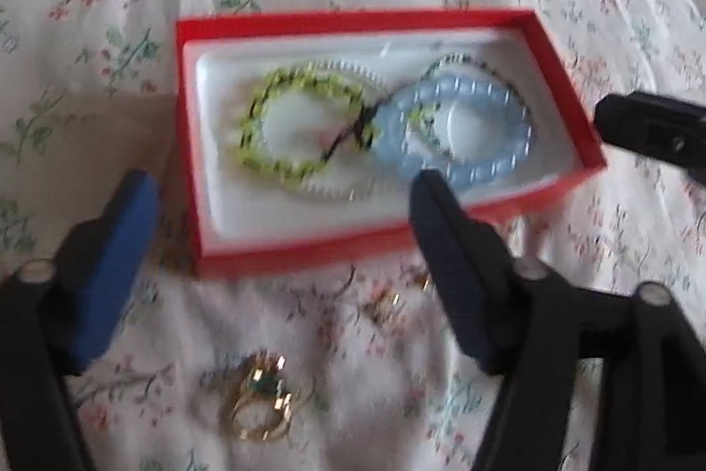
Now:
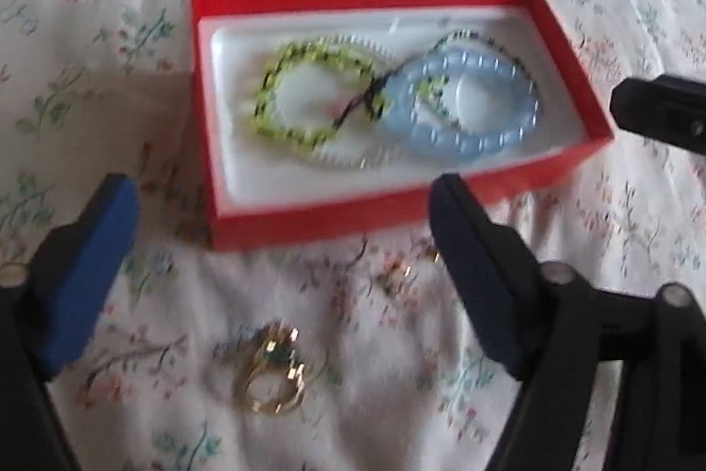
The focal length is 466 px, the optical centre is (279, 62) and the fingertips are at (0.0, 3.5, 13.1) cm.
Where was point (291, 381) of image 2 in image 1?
[279, 410]
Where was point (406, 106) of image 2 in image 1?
[396, 135]
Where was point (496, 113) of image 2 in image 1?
[488, 140]
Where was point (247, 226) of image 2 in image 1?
[233, 260]
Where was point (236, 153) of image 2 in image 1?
[221, 182]
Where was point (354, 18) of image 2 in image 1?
[344, 41]
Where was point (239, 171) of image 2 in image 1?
[225, 201]
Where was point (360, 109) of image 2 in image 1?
[350, 140]
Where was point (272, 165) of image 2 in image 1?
[258, 197]
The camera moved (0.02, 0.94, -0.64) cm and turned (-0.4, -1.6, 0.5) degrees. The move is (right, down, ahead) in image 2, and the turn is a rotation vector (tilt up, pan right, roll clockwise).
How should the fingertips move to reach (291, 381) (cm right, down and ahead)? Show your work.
In image 1: (279, 410)
Lens distortion: too large to triangulate
Estimated depth: about 16.0 cm
Right of the camera: about 0.5 cm
Down from the camera: about 13.2 cm
From the fingertips = (right, down, depth) - fingertips = (0.5, 13.2, 16.0) - (0.0, 3.5, 13.1) = (0.5, 9.7, 2.9) cm
Between the fingers? no
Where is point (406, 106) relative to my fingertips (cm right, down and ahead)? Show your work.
In image 1: (396, 135)
Lens distortion: small
With the camera's turn undone = (396, 135) rotated by (0.4, 1.6, -0.5) degrees = (410, 131)
Shift in y = 131 - 106 = 25 px
Pixels from centre = 131 - 62 = 69 px
Depth = (focal length * move down - pixels from centre * move ahead) / shift = (466 * 0.94 - 69 * (-0.64)) / 25 = (438.04 - (-44.16)) / 25 = 482.2 / 25 = 19.3 cm
Right of the camera: about 5.4 cm
Down from the camera: about 1.9 cm
From the fingertips = (right, down, depth) - fingertips = (5.4, 1.9, 19.3) - (0.0, 3.5, 13.1) = (5.4, -1.6, 6.2) cm
Between the fingers? no
